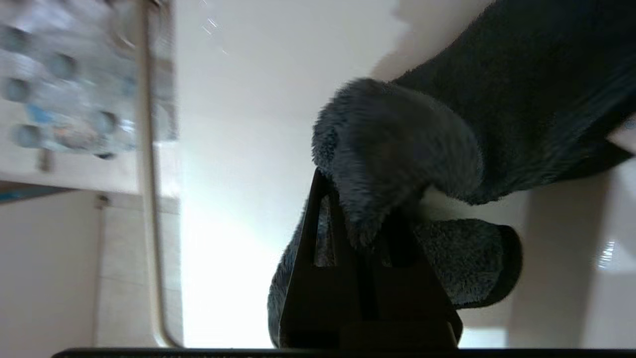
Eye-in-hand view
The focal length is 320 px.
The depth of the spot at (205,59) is 208 millimetres.
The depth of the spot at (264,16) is 198 millimetres.
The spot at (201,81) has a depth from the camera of 210 millimetres.
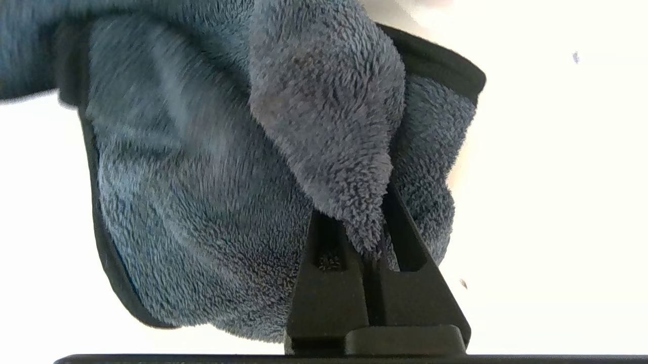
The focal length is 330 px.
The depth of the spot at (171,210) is 117 millimetres.
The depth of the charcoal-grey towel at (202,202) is 117 millimetres.
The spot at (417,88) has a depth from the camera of 110 millimetres.
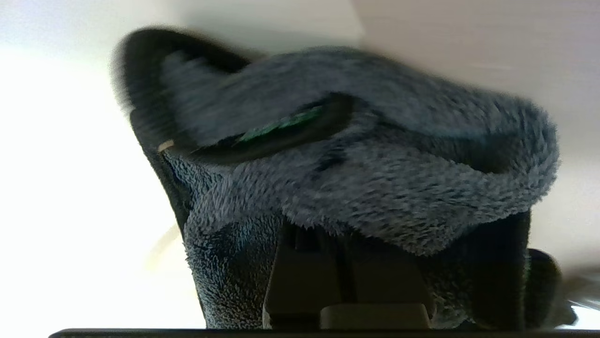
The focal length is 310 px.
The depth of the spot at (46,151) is 136 millimetres.
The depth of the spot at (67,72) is 119 millimetres.
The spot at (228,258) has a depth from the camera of 114 millimetres.
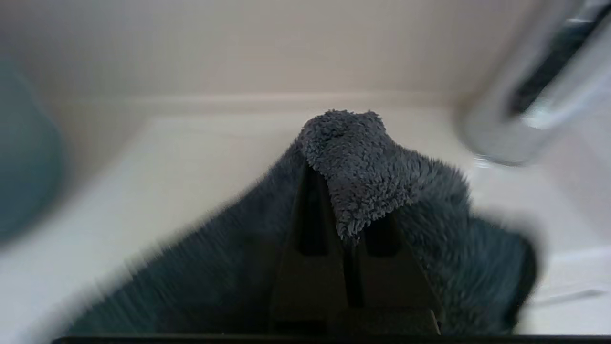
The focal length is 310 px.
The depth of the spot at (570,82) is 152 millimetres.
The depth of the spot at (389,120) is 213 millimetres.
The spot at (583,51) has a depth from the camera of 144 millimetres.
